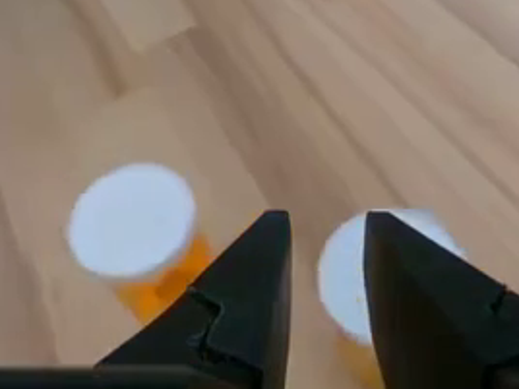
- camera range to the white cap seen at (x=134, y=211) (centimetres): 21.9
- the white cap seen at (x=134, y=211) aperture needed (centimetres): 4.4
